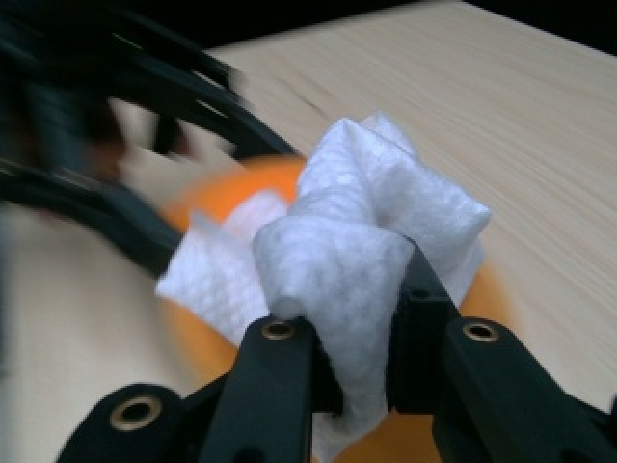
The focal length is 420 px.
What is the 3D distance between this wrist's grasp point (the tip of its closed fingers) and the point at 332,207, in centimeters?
3.1

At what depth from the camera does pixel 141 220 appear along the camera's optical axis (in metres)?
0.137

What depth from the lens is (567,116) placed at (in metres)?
0.370

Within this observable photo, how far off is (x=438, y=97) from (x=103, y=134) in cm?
31.6

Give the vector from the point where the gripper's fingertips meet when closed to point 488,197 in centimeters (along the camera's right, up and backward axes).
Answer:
(11.8, 3.0, -18.2)

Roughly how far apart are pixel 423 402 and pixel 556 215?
25.3 cm

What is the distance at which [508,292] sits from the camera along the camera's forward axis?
0.236m

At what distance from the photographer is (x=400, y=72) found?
17.59 inches

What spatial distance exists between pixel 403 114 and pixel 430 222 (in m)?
0.309

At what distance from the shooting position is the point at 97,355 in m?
0.217

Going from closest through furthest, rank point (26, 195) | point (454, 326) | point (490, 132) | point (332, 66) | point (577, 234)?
point (454, 326)
point (26, 195)
point (577, 234)
point (490, 132)
point (332, 66)

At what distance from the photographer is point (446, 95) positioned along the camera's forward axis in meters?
0.406

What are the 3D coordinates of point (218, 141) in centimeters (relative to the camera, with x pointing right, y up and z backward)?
(-7.7, 7.7, -35.9)

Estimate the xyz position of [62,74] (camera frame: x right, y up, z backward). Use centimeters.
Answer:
(-9.5, 6.1, -16.2)

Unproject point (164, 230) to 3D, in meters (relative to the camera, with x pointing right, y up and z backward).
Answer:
(-0.047, 0.000, -0.138)

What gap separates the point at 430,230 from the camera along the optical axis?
0.098 m

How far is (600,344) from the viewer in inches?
8.29

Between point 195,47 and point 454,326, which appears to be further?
point 195,47

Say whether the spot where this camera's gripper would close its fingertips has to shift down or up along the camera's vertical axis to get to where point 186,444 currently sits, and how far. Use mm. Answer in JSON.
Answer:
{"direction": "down", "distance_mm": 23}

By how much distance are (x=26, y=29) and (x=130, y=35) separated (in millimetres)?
43

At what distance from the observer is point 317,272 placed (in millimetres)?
74

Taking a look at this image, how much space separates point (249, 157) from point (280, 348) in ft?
0.466

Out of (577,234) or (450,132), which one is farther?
(450,132)

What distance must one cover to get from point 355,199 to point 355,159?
0.012 m

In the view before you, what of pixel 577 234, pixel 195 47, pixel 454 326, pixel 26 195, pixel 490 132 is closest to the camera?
pixel 454 326

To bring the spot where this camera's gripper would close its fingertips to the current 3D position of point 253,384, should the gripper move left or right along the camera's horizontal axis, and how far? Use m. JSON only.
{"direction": "left", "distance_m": 0.017}

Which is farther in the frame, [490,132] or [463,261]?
[490,132]
